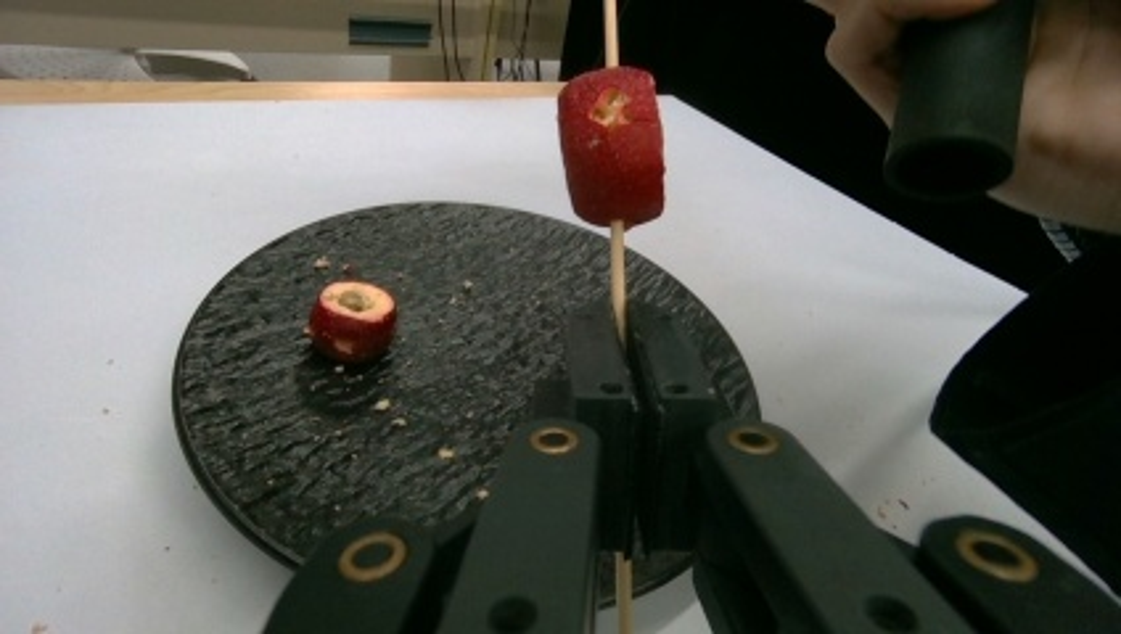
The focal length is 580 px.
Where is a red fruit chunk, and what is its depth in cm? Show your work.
Position in the image: (352, 323)
Endpoints: (310, 320), (395, 320)
Apparent span = 395 - 310 = 85 px
Actual span ≈ 2.9 cm
Depth = focal length * actual span / apparent span = 580 * 2.9 / 85 = 19.8 cm
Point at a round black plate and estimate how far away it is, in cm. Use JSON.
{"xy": [313, 437], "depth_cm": 17.9}
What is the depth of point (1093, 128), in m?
0.134
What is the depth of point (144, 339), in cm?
21.1
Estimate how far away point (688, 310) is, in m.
0.266
